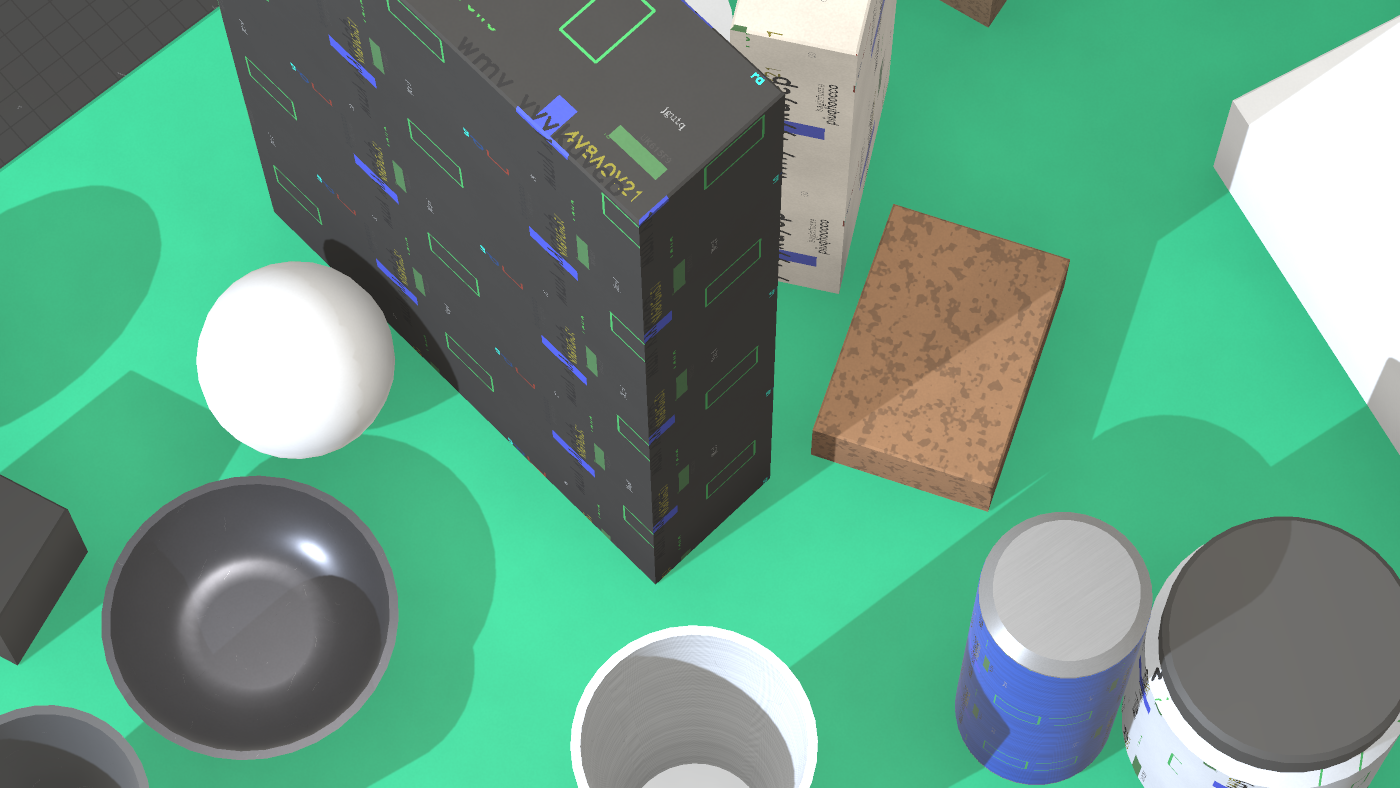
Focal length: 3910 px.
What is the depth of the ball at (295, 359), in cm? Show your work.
Real size ~ 6.5 cm
Opposite edges: (226, 290), (364, 429)
Size in the image = sqrt((364 - 226)**2 + (429 - 290)**2) = 196 px
Distance = focal length * real size / size in the image = 3910 * 6.5 / 196 = 129.7 cm
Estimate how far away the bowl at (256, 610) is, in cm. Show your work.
Real size ~ 9.8 cm
Opposite edges: (145, 722), (354, 513)
Size in the image = sqrt((354 - 145)**2 + (722 - 513)**2) = 296 px
Distance = focal length * real size / size in the image = 3910 * 9.8 / 296 = 129.5 cm
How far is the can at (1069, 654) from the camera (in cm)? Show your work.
Real size ~ 5.1 cm
Opposite edges: (970, 622), (1129, 674)
Size in the image = sqrt((1129 - 970)**2 + (674 - 622)**2) = 167 px
Distance = focal length * real size / size in the image = 3910 * 5.1 / 167 = 119.4 cm
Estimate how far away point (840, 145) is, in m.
1.25
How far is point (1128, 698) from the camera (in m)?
1.29
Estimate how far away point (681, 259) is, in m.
1.09
